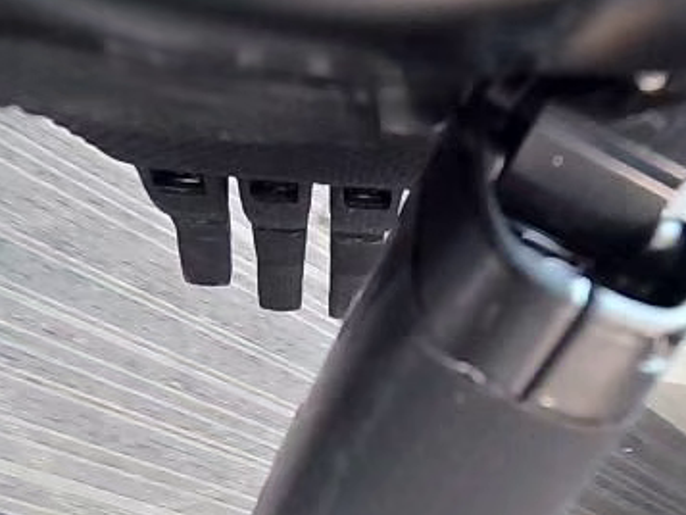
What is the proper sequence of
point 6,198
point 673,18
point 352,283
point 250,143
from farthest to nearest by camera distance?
point 6,198 → point 352,283 → point 250,143 → point 673,18

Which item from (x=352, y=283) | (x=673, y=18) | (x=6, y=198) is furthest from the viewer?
(x=6, y=198)

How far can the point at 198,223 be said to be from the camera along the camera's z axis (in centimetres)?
13.8

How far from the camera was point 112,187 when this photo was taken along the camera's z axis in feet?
2.000

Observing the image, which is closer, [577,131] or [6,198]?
[577,131]

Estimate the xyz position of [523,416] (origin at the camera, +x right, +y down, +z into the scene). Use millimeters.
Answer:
(18, 16, 55)

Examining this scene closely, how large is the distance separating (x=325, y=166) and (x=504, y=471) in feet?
0.171

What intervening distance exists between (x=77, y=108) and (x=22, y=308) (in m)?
0.582

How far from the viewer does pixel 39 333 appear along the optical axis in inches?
22.67

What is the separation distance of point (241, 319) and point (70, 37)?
0.614 meters

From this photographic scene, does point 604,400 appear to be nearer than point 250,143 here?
Yes

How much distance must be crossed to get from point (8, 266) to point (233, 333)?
0.221 metres

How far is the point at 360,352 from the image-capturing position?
0.204ft

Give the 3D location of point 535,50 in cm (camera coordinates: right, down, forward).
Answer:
(1.6, -1.7, 5.1)

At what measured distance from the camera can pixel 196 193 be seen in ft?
0.404

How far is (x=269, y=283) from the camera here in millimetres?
159

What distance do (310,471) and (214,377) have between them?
0.599 meters

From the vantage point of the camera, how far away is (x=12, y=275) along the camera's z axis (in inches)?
22.43

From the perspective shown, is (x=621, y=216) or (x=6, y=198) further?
(x=6, y=198)

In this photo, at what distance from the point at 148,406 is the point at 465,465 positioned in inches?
24.03

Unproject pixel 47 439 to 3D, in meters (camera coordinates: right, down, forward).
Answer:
(-0.291, 0.180, 0.573)

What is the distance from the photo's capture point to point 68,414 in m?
0.581

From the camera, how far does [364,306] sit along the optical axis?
65mm
